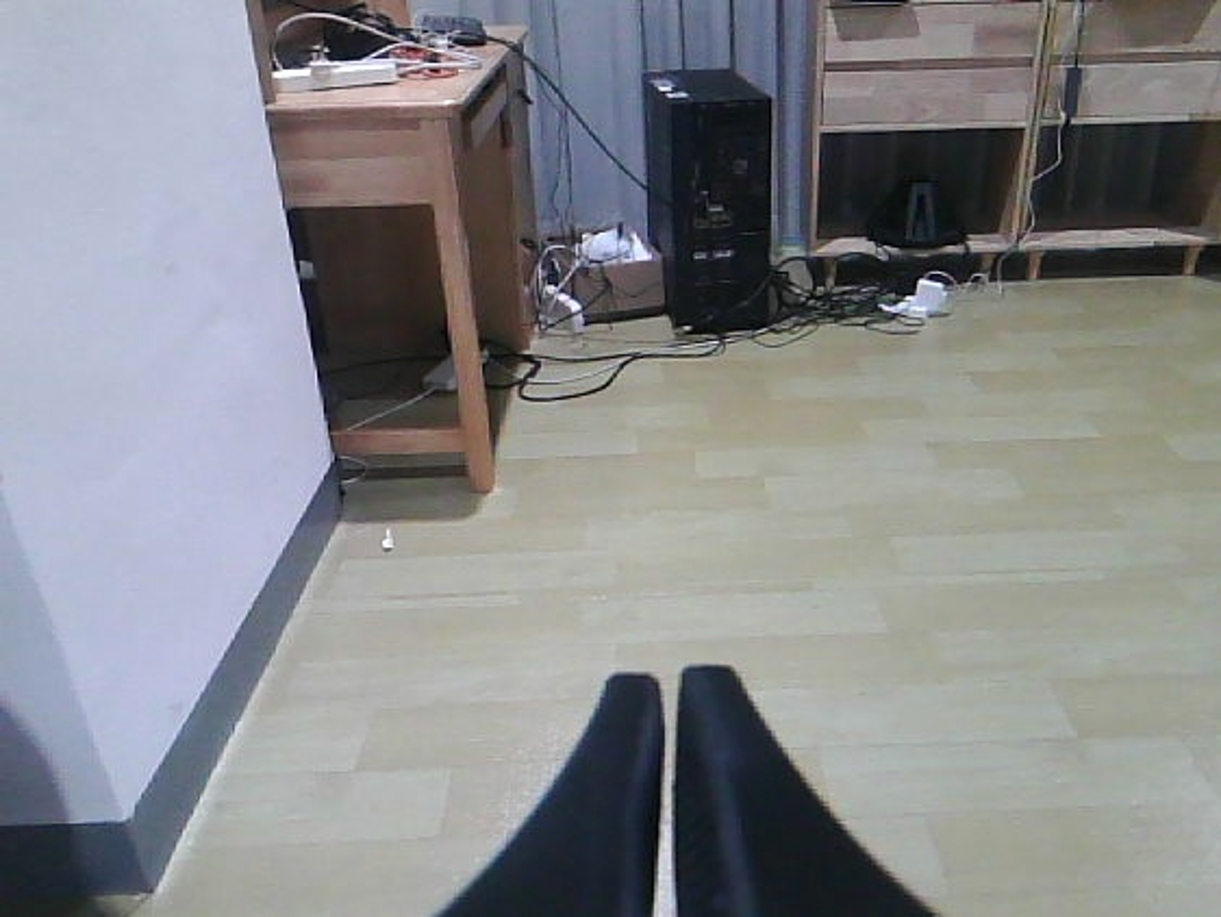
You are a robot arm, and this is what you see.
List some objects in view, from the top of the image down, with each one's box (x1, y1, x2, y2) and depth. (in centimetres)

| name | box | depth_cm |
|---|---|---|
| gray curtain | [413, 0, 817, 248] | 314.2 |
| wooden desk | [267, 43, 530, 491] | 181.3 |
| white power strip | [274, 59, 398, 93] | 186.0 |
| black computer tower | [643, 70, 771, 330] | 256.5 |
| black bag | [867, 180, 967, 250] | 302.7 |
| cardboard box | [567, 248, 665, 322] | 287.1 |
| white power adapter | [880, 276, 949, 319] | 288.2 |
| white power adapter | [543, 285, 584, 335] | 287.2 |

